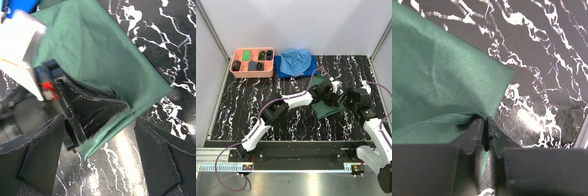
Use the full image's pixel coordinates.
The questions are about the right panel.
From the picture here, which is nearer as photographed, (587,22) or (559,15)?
(559,15)

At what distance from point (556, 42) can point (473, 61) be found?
0.501 feet

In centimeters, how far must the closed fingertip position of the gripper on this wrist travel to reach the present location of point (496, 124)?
2.9

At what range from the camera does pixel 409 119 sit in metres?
0.151

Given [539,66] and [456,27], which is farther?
[539,66]

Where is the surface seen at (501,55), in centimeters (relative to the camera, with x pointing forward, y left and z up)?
(19.6, -1.4, 5.2)

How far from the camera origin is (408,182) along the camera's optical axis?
29 mm

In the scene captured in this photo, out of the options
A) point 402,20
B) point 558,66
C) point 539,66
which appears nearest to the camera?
point 402,20

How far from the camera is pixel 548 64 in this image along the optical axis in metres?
0.245

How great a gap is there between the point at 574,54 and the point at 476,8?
19.8 cm

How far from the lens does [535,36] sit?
0.744 ft

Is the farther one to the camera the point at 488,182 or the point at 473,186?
the point at 488,182

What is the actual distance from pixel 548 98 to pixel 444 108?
162mm

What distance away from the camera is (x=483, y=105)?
0.186 meters

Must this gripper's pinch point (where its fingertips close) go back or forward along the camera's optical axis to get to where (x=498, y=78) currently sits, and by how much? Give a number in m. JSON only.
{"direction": "forward", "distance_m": 0.047}

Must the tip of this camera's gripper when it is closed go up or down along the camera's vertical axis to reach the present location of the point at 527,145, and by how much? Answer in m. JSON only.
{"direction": "down", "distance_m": 0.048}

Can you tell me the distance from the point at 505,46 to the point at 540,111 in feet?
0.366

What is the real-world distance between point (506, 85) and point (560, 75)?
115 mm

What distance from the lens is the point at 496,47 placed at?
192mm

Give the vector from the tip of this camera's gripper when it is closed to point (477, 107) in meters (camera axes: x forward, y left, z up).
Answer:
(0.034, 0.011, 0.010)

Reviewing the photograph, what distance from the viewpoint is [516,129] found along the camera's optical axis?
0.216m

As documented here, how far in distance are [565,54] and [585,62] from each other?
6.6cm

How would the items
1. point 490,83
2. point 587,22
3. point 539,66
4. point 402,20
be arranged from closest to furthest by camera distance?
point 402,20
point 490,83
point 539,66
point 587,22

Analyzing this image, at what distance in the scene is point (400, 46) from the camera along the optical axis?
14.3 cm

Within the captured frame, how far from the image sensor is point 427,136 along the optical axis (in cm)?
14.8

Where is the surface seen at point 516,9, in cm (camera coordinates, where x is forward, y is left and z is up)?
(20.6, -3.5, 11.4)

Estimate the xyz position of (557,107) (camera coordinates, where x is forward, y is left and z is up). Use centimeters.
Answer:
(26.2, -11.1, -1.7)
